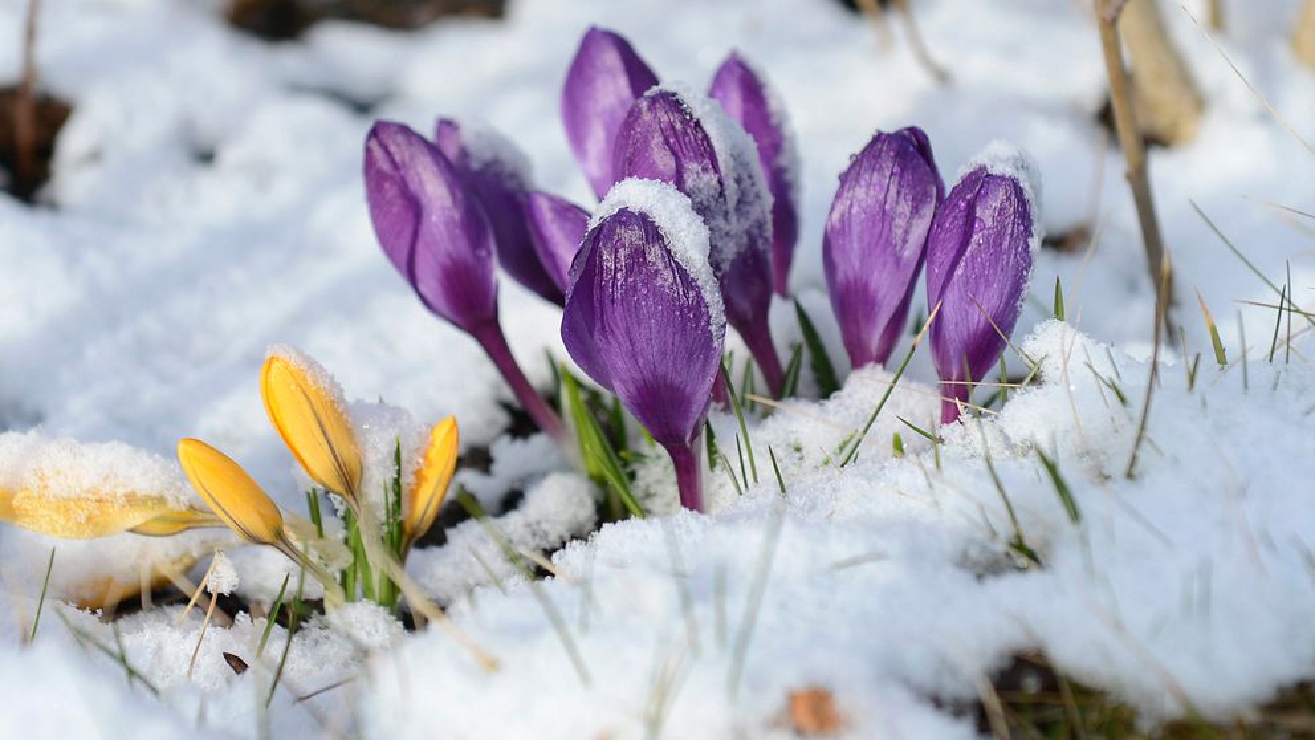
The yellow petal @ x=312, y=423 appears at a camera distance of 12.5in.
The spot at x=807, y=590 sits 10.9in from the camera.
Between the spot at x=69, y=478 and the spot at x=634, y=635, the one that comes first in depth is the spot at x=634, y=635.
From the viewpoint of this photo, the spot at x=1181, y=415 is 11.7in away.
